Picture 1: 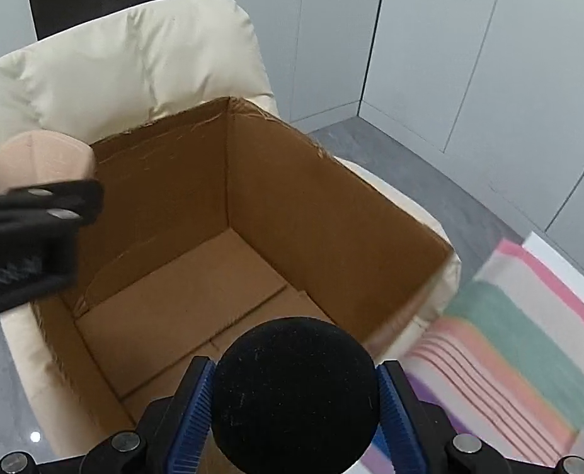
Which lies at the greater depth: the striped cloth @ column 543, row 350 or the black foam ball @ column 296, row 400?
The striped cloth
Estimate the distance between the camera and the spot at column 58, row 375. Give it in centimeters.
29.6 cm
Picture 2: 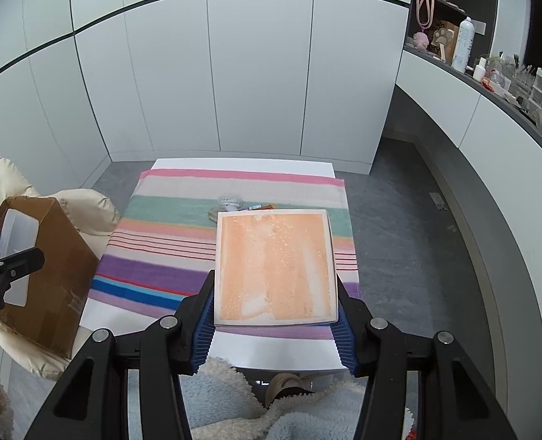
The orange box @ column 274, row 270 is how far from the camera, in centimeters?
9.5 cm
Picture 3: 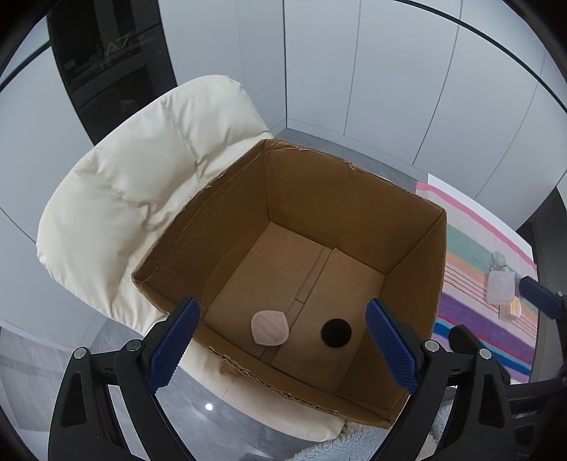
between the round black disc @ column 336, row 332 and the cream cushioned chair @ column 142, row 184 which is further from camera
The round black disc
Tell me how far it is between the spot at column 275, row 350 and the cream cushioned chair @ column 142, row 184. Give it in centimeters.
36.0 cm
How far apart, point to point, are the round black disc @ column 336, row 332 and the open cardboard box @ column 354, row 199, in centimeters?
22.9 cm
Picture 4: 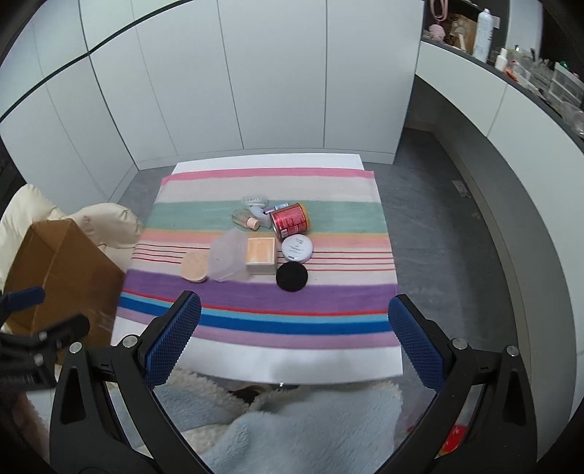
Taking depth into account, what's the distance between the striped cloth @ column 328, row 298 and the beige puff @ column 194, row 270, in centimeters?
25.1 cm
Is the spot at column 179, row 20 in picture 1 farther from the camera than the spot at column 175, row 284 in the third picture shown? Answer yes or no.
Yes
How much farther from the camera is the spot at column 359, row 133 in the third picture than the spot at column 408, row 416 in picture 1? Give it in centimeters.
107.1 cm
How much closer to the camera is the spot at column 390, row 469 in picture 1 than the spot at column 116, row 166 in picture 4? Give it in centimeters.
81.4 cm
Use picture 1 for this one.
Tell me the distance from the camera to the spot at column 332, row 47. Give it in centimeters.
125.0 cm
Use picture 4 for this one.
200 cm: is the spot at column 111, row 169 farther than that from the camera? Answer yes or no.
No
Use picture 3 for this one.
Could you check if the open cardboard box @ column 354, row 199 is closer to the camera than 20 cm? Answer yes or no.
No
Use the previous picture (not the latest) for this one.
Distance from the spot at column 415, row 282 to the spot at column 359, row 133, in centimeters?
117.3 cm
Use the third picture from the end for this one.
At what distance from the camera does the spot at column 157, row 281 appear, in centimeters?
41.8 cm
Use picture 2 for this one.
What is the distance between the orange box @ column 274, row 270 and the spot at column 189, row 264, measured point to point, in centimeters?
39.4 cm
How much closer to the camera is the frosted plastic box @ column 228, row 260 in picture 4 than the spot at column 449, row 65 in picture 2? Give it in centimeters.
15.9 cm
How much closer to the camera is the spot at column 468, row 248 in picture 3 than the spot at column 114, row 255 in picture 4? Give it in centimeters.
7.6 cm
